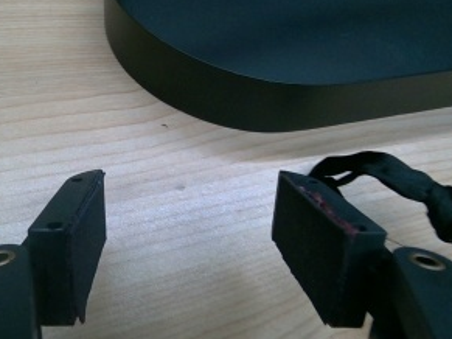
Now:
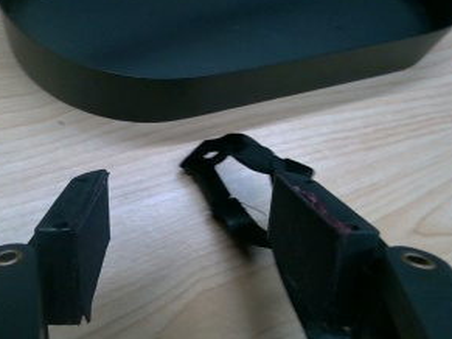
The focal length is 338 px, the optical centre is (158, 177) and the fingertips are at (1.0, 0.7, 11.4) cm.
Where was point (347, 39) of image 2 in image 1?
out of view
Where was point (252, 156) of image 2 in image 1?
[403, 180]
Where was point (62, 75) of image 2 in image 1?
[165, 70]
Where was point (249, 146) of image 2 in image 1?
[396, 168]
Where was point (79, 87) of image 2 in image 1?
[183, 86]
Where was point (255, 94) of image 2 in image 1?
[372, 108]
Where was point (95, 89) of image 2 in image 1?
[200, 88]
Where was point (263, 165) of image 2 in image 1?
[418, 192]
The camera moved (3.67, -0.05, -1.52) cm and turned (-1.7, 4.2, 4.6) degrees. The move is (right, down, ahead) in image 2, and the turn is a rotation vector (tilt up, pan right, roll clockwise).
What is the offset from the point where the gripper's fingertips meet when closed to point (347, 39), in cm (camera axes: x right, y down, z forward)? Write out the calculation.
Same point in image 1: out of view, so can't triangulate
Depth by eye ≈ 21.9 cm
Right of the camera = (x − centre x) × depth ÷ focal length = (347 − 158) × 21.9 ÷ 338 = 12.2 cm
Down from the camera = (y − centre y) × depth ÷ focal length = (39 − 177) × 21.9 ÷ 338 = -8.9 cm
From the fingertips = (right, down, depth) − fingertips = (12.2, -8.9, 21.9) − (1.0, 0.7, 11.4) = (11.2, -9.6, 10.5) cm
Between the fingers? no
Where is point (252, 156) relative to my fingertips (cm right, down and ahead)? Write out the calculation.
Same point in image 1: (403, 180)
Lens distortion: small
Corrected for the turn = (403, 180) rotated by (1.7, -4.2, -4.6) degrees = (366, 152)
Parallax in x = 366 − 252 = 114 px
Pixels from centre = 366 − 158 = 208 px
Depth = (focal length × move right − pixels from centre × move ahead) ÷ parallax = (338 × 3.67 − 208 × (-1.52)) ÷ 114 = (1240.46 − (-316.16)) ÷ 114 = 1556.62 ÷ 114 = 13.7 cm
Right of the camera = (x − centre x) × depth ÷ focal length = (252 − 158) × 13.7 ÷ 338 = 3.8 cm
Down from the camera = (y − centre y) × depth ÷ focal length = (156 − 177) × 13.7 ÷ 338 = -0.9 cm
From the fingertips = (right, down, depth) − fingertips = (3.8, -0.9, 13.7) − (1.0, 0.7, 11.4) = (2.8, -1.6, 2.3) cm
Between the fingers? no
